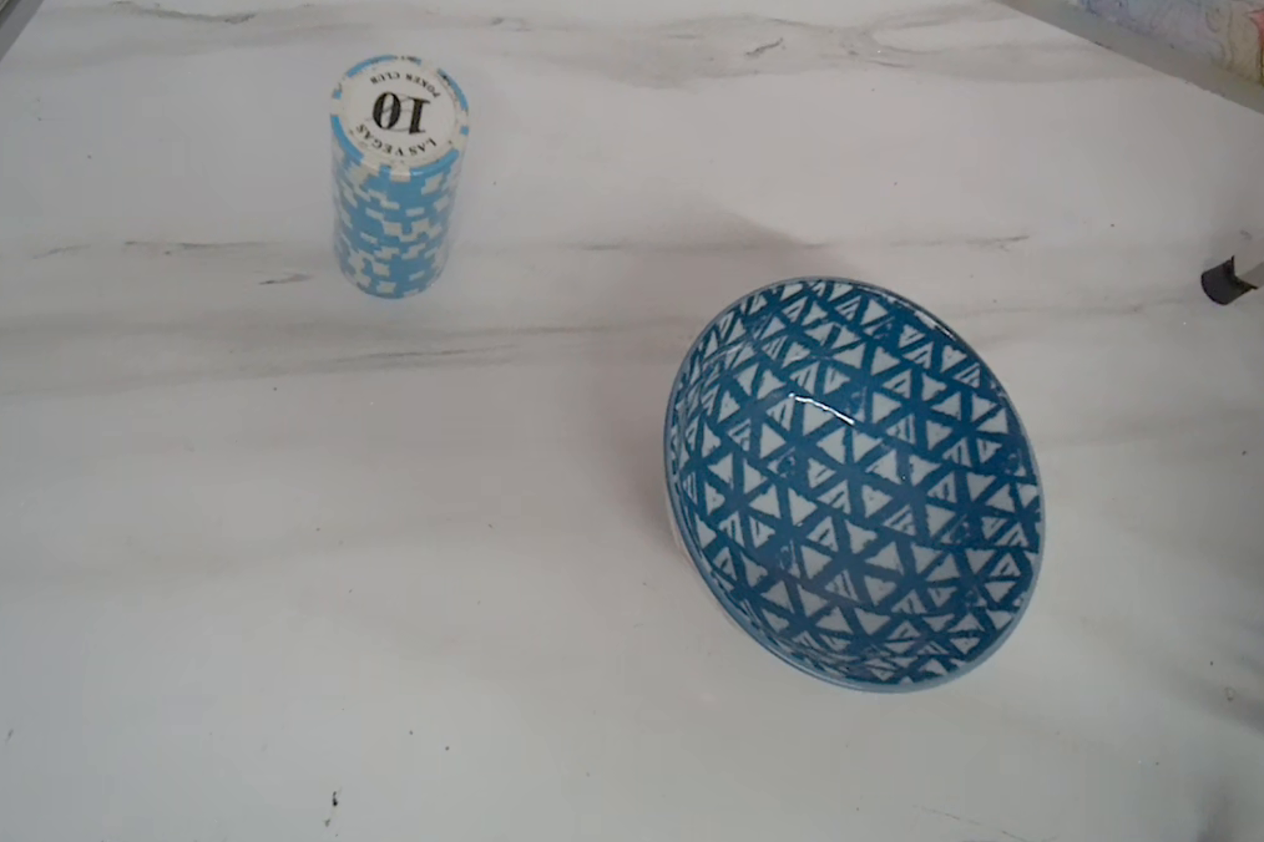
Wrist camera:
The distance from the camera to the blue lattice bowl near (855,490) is 0.290 metres.
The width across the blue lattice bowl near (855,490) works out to 0.108 metres.
